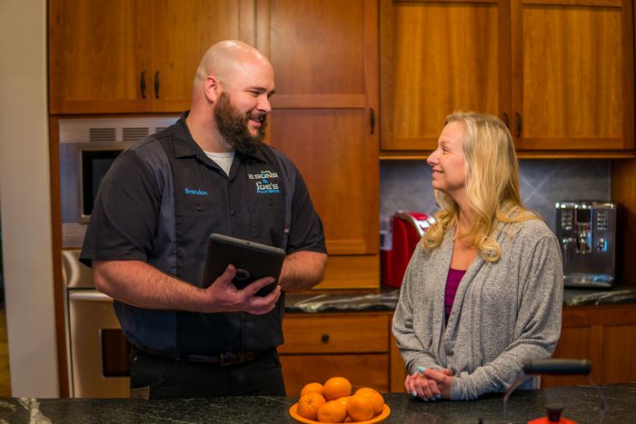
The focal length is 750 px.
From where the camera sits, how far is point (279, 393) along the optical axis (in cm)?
214

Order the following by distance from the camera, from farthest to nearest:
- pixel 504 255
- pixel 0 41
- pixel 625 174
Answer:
1. pixel 625 174
2. pixel 0 41
3. pixel 504 255

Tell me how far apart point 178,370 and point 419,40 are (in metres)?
2.06

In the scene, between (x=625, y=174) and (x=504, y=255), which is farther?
(x=625, y=174)

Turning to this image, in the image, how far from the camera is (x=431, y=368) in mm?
1877

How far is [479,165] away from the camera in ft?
6.57

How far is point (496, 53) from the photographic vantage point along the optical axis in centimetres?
351

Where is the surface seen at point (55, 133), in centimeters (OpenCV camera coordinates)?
(-117, -35, 336)

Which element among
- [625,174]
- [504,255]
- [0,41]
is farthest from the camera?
[625,174]

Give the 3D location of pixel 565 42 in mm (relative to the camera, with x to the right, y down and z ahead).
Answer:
(1168, -801, 3549)

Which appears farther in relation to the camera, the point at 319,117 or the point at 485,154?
the point at 319,117

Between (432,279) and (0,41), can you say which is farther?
(0,41)

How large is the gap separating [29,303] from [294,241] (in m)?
1.67

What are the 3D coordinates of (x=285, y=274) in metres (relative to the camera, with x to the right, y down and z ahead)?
(-0.09, 0.17, 2.10)

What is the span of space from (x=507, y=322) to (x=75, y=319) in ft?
7.00

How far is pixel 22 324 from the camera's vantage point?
3.36 metres

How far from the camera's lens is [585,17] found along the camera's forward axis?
3.56 meters

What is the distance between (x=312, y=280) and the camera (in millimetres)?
2193

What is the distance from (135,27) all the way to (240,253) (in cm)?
202

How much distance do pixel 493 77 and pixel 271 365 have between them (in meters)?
1.98

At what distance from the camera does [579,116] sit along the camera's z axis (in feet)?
11.8

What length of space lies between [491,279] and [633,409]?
1.46ft

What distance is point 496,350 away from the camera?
1892mm
